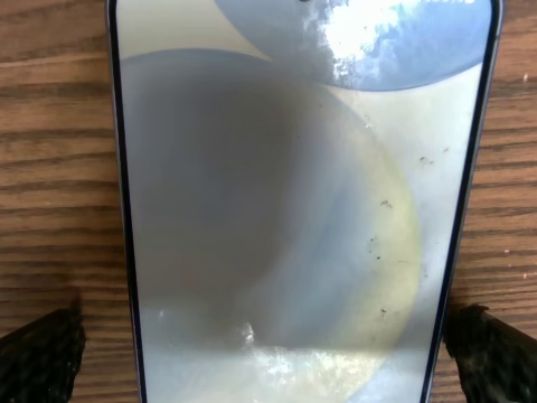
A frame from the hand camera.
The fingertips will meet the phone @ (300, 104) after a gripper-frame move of 10 millimeters right, 57 millimeters up and 5 millimeters forward.
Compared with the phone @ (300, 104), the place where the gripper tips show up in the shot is lower.
